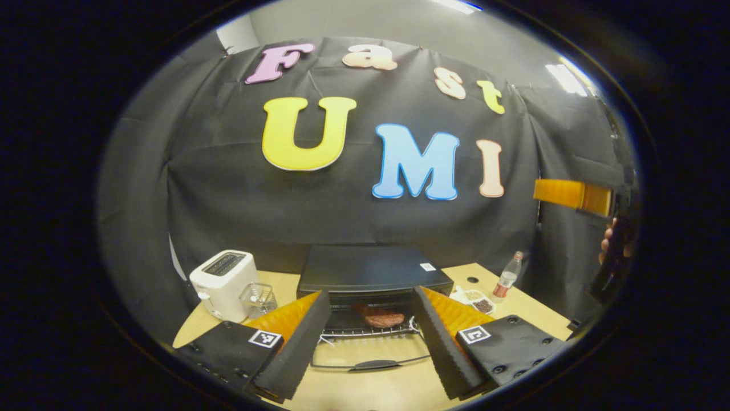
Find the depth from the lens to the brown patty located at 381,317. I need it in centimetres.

36.8

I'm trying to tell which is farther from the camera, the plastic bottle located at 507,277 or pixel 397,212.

pixel 397,212

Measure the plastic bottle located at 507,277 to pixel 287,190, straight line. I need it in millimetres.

812

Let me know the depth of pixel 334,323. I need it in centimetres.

39.0

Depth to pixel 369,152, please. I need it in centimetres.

61.3

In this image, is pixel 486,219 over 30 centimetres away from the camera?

yes

